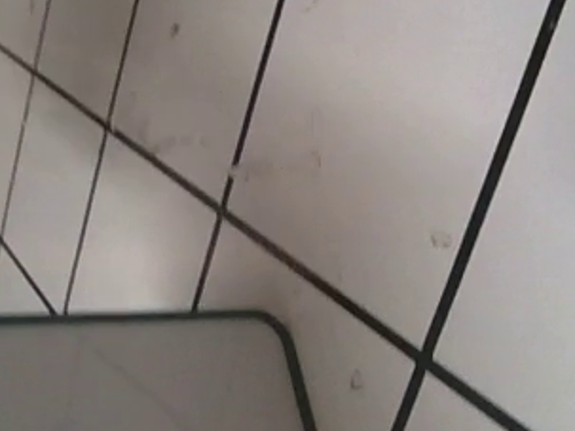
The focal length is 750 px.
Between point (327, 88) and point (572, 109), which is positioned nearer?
point (572, 109)

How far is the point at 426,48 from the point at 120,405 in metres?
0.119

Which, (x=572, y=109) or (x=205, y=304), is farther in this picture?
(x=205, y=304)

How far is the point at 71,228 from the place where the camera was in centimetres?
36.0

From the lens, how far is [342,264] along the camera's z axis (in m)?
0.216

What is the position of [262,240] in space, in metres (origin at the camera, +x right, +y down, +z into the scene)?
(-0.008, 0.008, 0.245)

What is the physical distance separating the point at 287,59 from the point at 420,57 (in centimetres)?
5.5

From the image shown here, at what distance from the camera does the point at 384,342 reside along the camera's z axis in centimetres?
20.2

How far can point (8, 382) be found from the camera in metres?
0.170

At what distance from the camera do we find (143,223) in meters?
0.306

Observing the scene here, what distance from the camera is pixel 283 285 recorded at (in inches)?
9.28

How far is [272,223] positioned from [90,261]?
0.437ft

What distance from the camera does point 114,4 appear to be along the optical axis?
33.7 centimetres

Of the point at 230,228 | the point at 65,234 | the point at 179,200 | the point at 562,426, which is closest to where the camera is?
the point at 562,426

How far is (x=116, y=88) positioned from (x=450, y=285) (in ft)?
0.653

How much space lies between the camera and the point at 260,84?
25.0 centimetres

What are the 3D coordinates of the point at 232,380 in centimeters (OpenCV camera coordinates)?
(-1.5, 4.6, 21.1)

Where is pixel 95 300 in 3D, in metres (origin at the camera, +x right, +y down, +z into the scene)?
(-0.086, 0.038, 0.336)

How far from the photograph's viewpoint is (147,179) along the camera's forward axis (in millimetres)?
305

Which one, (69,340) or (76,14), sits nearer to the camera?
(69,340)

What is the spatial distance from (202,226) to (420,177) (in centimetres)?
10.2

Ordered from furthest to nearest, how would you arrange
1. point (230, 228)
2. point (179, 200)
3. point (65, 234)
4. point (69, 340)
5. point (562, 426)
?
point (65, 234) > point (179, 200) > point (230, 228) > point (69, 340) > point (562, 426)
